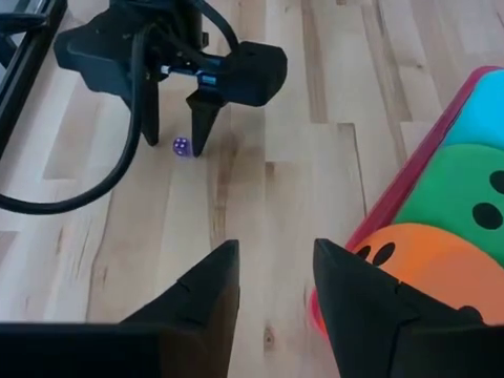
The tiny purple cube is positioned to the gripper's left.
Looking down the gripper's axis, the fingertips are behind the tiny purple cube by 0.221 metres.
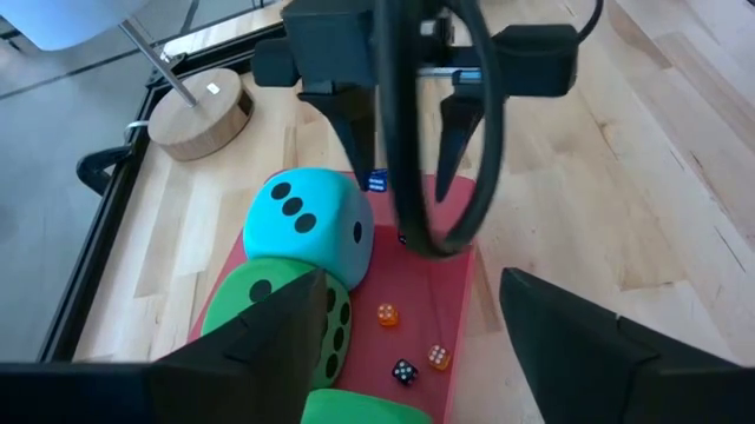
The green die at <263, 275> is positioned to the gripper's left.
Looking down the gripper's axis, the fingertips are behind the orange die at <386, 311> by 0.158 metres.
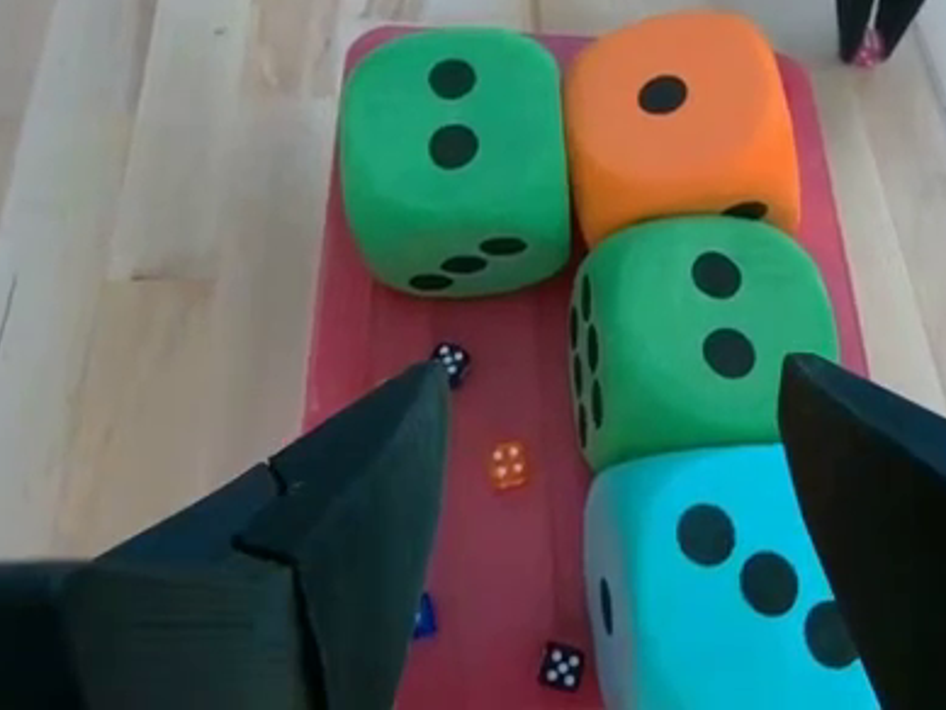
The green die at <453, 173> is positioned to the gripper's left.
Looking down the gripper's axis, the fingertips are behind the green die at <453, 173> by 0.165 metres.
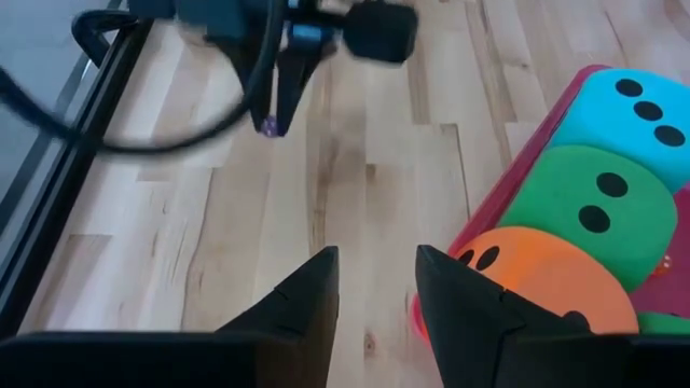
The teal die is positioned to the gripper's right.
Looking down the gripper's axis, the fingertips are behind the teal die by 0.130 metres.
